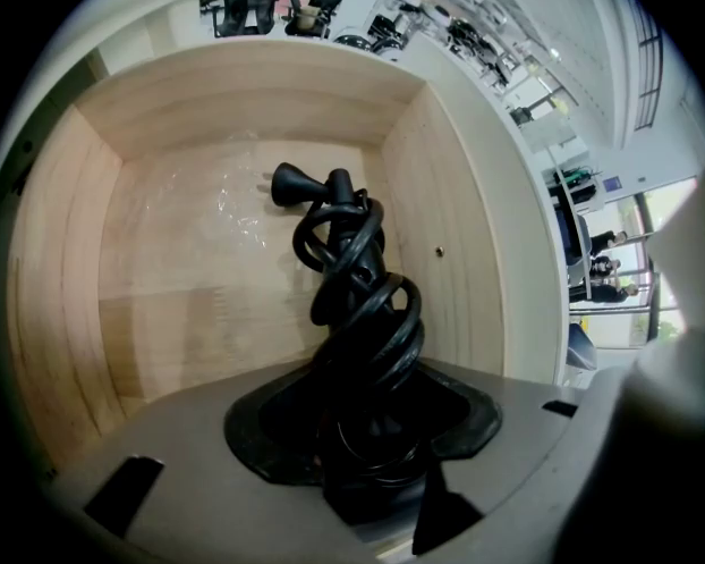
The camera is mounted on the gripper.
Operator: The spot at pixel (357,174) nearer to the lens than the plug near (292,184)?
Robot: No.
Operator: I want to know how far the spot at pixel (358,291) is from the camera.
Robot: 8 cm.
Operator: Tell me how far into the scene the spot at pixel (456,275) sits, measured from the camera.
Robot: 9 cm.
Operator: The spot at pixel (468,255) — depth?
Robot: 8 cm.
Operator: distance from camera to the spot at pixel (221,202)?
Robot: 9 cm.
